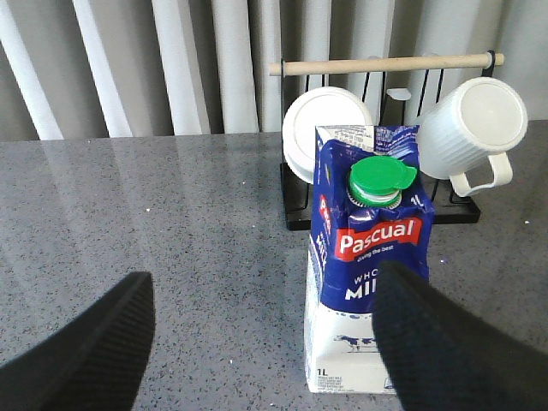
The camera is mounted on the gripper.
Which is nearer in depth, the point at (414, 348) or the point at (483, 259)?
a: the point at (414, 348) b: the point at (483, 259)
a: the point at (414, 348)
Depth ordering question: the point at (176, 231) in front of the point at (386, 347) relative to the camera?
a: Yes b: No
b: No
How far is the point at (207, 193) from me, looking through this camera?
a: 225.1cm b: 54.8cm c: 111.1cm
b: 54.8cm
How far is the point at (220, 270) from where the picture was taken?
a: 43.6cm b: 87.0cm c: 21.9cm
a: 43.6cm
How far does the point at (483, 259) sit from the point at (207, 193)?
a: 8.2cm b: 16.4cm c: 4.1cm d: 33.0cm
d: 33.0cm
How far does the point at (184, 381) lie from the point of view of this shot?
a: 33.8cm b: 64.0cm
a: 33.8cm
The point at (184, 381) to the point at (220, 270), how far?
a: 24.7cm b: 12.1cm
b: 12.1cm
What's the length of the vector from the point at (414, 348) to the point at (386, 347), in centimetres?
1.5cm.
